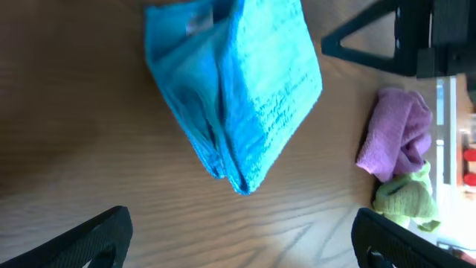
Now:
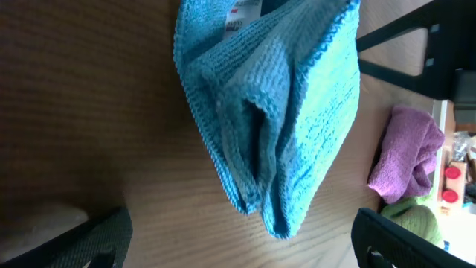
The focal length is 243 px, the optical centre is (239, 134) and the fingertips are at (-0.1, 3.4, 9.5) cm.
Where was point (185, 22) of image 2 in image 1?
[151, 36]
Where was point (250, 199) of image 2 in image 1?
[210, 159]
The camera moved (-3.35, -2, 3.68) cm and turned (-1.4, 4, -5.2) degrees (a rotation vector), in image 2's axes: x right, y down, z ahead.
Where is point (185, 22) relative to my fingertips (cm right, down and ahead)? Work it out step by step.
In image 1: (151, 36)
Lens distortion: small
With the camera's turn undone = (151, 36) rotated by (1.4, -4, 5.2) degrees = (140, 18)
Disparity in x = 140 - 185 = -45 px
Pixels from centre = 140 - 239 = -99 px
Depth = (focal length * move right - pixels from centre * move ahead) / disparity = (243 * (-3.35) - (-99) * 3.68) / (-45) = (-814.05 - (-364.32)) / (-45) = -449.73 / (-45) = 10.0 cm
Right of the camera = (x - centre x) * depth / focal length = (185 - 239) * 10.0 / 243 = -2.2 cm
Down from the camera = (y - centre y) * depth / focal length = (22 - 134) * 10.0 / 243 = -4.6 cm
Offset = (right, down, depth) - fingertips = (-2.2, -4.6, 10.0) - (-0.1, 3.4, 9.5) = (-2.1, -8.0, 0.5) cm
Between the fingers? no
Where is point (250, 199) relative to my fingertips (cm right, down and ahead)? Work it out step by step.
In image 1: (210, 159)
Lens distortion: small
With the camera's turn undone = (210, 159) rotated by (1.4, -4, 5.2) degrees = (191, 150)
Disparity in x = 191 - 250 = -59 px
Pixels from centre = 191 - 239 = -48 px
Depth = (focal length * move right - pixels from centre * move ahead) / disparity = (243 * (-3.35) - (-48) * 3.68) / (-59) = (-814.05 - (-176.64)) / (-59) = -637.41 / (-59) = 10.8 cm
Right of the camera = (x - centre x) * depth / focal length = (250 - 239) * 10.8 / 243 = 0.5 cm
Down from the camera = (y - centre y) * depth / focal length = (199 - 134) * 10.8 / 243 = 2.9 cm
Offset = (right, down, depth) - fingertips = (0.5, 2.9, 10.8) - (-0.1, 3.4, 9.5) = (0.6, -0.5, 1.3) cm
Between the fingers? maybe
